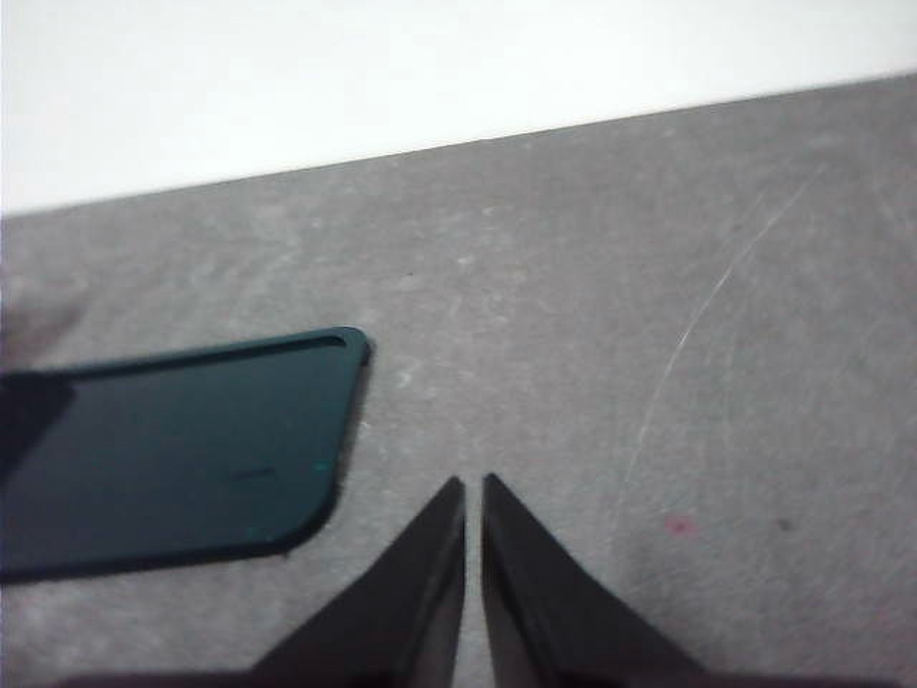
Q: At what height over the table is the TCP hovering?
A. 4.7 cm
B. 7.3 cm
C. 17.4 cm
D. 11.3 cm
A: D
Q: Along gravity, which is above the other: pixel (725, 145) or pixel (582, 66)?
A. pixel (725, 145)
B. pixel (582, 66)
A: B
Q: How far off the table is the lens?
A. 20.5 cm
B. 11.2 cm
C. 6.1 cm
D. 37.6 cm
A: A
